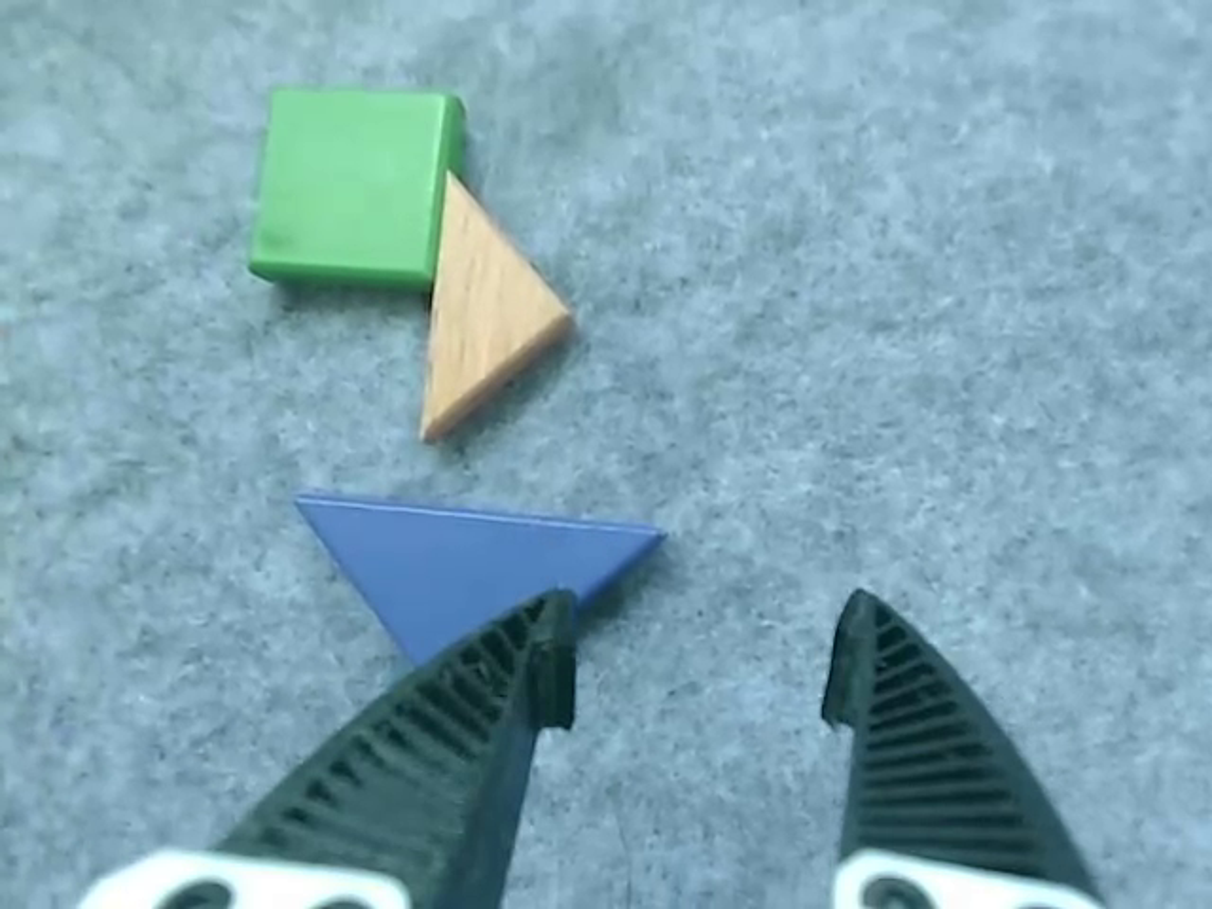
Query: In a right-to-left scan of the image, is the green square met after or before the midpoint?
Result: after
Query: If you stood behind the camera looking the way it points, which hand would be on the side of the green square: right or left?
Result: left
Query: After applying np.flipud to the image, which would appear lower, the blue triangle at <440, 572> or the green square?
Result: the green square
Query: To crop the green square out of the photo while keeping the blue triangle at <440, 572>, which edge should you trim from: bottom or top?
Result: top
